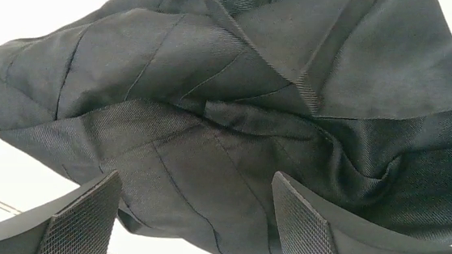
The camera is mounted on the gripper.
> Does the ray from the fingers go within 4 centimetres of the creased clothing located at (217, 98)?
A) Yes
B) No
A
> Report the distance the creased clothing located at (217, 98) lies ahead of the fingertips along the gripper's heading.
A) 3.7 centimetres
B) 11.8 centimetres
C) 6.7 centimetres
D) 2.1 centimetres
C
